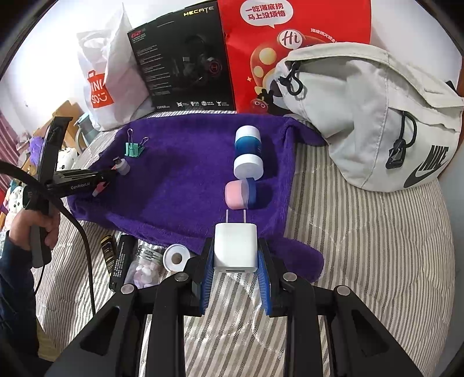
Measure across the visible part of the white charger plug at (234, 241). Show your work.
Real size: about 2.6 cm
Opposite edges: (214, 241), (257, 241)
Size in pixels = 257 - 214 = 43 px
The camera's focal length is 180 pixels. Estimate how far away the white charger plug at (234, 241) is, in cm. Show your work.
Depth = focal length * real size / size in pixels = 180 * 2.6 / 43 = 10.9 cm
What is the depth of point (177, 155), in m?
0.272
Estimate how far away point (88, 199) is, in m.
0.225
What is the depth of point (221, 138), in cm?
27.6
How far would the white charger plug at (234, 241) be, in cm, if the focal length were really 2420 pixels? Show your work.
Depth = focal length * real size / size in pixels = 2420 * 2.6 / 43 = 146.3 cm
